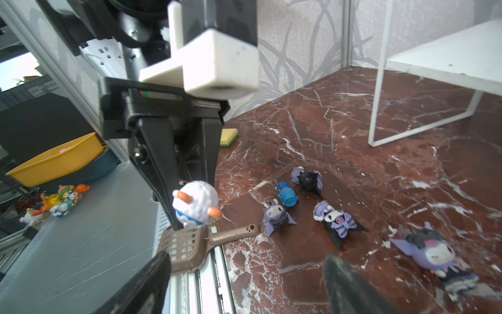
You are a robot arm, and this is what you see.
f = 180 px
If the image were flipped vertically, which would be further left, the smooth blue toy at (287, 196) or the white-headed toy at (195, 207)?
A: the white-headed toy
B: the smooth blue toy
A
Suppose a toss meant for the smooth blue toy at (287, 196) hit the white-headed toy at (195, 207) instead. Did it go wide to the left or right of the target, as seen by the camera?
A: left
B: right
A
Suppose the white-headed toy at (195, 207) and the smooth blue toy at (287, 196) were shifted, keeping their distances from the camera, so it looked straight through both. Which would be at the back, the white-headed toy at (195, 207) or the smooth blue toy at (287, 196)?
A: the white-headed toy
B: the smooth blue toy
B
